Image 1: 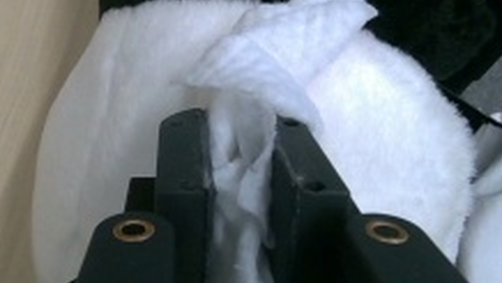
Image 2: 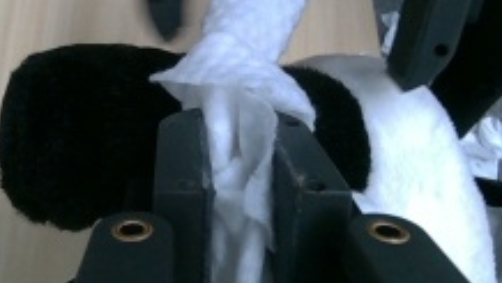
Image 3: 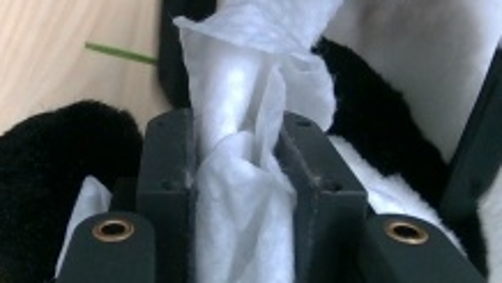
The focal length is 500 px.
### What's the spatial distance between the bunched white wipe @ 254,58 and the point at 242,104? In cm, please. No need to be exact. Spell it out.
one centimetre

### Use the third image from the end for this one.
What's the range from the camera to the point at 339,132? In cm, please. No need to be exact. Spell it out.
eleven centimetres

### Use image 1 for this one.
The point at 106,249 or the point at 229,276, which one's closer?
the point at 106,249

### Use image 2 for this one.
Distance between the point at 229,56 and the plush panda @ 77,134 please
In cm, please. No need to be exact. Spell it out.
four centimetres

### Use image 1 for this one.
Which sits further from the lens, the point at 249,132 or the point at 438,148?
the point at 438,148

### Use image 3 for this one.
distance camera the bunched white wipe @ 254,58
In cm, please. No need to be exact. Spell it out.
nine centimetres

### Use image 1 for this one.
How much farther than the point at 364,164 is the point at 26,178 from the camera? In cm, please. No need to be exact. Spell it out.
nine centimetres

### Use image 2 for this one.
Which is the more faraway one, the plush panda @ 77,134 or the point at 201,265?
the plush panda @ 77,134

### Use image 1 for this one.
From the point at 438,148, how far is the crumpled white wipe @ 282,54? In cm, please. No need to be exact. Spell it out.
four centimetres

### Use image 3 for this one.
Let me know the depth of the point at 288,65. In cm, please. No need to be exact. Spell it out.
ten centimetres

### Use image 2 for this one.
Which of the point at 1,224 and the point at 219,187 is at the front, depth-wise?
the point at 219,187

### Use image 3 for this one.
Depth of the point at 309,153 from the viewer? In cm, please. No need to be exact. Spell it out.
nine centimetres

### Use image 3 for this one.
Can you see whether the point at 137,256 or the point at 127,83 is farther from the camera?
the point at 127,83

